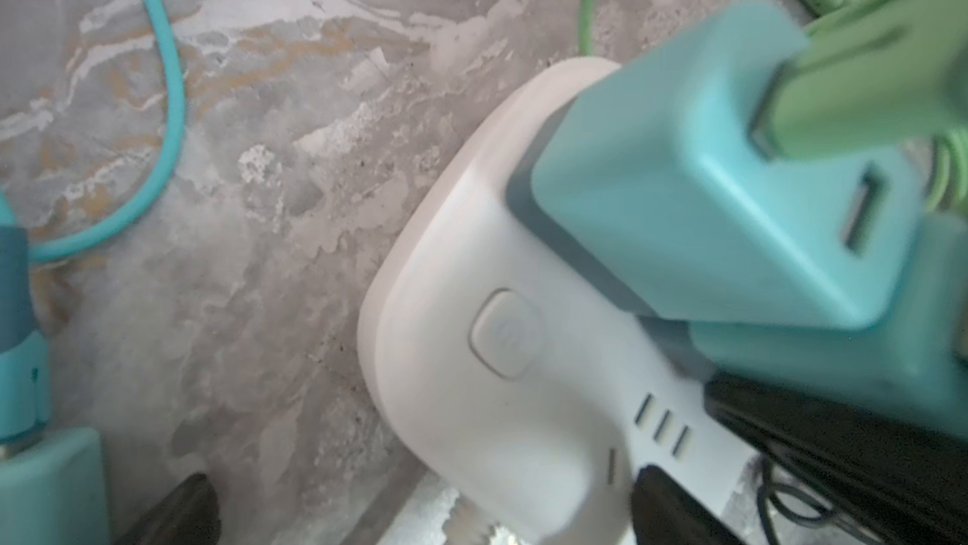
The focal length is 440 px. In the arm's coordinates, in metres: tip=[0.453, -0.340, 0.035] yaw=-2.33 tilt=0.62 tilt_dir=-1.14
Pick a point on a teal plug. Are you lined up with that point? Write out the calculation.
Teal plug: at (10, 396)
Where the gripper would land, going straight down: (398, 460)
Offset right in the picture: about -0.076 m
Offset up in the picture: about 0.023 m
Picture right, in the arm's axes = (cos(yaw), sin(yaw)) = (cos(-2.33), sin(-2.33)) = (-0.688, -0.725)
Picture up, in the arm's axes = (-sin(yaw), cos(yaw)) = (0.725, -0.688)
Move = offset right * picture right + offset up * picture up = -0.076 * (-0.688, -0.725) + 0.023 * (0.725, -0.688) = (0.069, 0.039) m
Goal = tip + move = (0.453, -0.340) + (0.069, 0.039) = (0.522, -0.301) m
Length of the move = sqrt(0.069^2 + 0.039^2) = 0.079 m
Lined up (within 0.02 m)? 0.079 >= 0.02, so no
